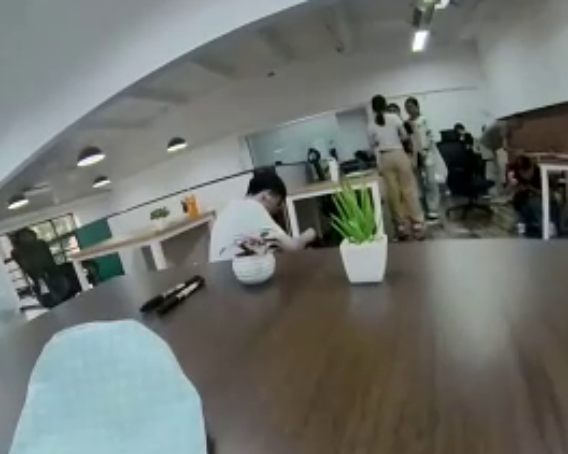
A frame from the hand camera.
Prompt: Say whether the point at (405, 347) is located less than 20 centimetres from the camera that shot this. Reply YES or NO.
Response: NO

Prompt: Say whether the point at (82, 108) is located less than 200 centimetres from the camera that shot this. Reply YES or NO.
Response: NO

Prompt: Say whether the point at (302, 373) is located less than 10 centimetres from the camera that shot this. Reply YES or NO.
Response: NO

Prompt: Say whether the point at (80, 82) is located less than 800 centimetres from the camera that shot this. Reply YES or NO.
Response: YES

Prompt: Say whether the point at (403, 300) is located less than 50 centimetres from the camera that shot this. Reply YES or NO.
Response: YES

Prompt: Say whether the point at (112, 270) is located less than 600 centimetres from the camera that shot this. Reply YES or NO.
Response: YES

